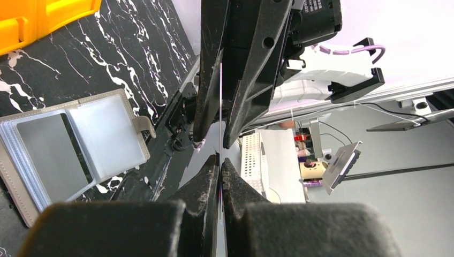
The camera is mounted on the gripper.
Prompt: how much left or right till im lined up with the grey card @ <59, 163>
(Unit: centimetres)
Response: The side offset from the fingertips to the grey card @ <59, 163> works out to 16.7 centimetres to the left.

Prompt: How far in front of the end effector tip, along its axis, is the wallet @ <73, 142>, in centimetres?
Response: Projected onto the approach axis, the distance from the fingertips to the wallet @ <73, 142> comes to 7.3 centimetres.

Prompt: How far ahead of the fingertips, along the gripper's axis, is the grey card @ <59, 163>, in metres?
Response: In the pointing direction, the distance still to close between the jaws and the grey card @ <59, 163> is 0.043 metres.

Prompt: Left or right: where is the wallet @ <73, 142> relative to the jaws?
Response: Compared with the jaws, the wallet @ <73, 142> is off to the left.

